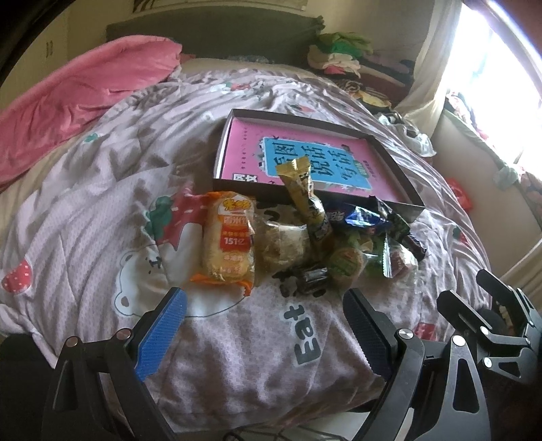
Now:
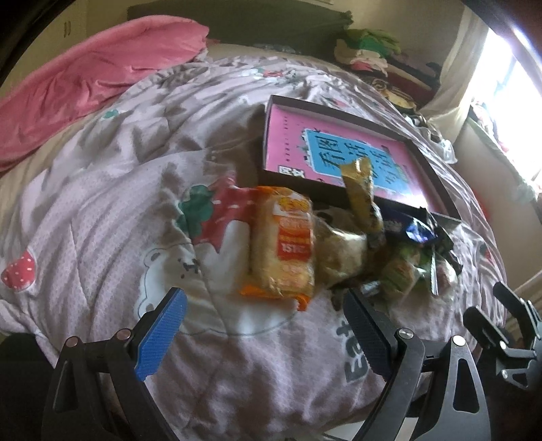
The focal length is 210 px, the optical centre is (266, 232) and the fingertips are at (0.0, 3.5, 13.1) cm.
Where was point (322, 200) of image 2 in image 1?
[270, 200]
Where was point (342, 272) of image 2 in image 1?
[283, 260]
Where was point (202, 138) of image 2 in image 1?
[169, 155]
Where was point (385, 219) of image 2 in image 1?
[329, 211]
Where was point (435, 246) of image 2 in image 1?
[391, 232]
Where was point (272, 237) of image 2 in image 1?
[216, 233]
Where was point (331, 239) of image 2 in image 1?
[269, 231]
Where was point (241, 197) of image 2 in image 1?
[195, 203]
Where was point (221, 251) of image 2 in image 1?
[178, 248]
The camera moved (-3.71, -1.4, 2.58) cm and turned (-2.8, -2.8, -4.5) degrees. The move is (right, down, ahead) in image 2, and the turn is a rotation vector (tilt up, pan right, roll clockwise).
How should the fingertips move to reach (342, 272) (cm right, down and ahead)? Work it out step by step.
Match in image 1: (283, 260)
Lens distortion: too large to triangulate
Estimated depth ≈ 15.3 cm
Right of the camera ≈ 5.9 cm
Down from the camera ≈ 3.1 cm
Offset = (right, down, depth) − fingertips = (5.9, 3.1, 15.3) − (0.0, 3.5, 13.1) = (5.9, -0.4, 2.2) cm
Would closing now pinch that exact spot? no
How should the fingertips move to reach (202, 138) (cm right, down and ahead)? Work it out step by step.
Match in image 1: (169, 155)
Lens distortion: too large to triangulate
Estimated depth ≈ 24.2 cm
Right of the camera ≈ -8.3 cm
Down from the camera ≈ -12.1 cm
Offset = (right, down, depth) − fingertips = (-8.3, -12.1, 24.2) − (0.0, 3.5, 13.1) = (-8.3, -15.6, 11.1) cm
Would closing now pinch that exact spot? no
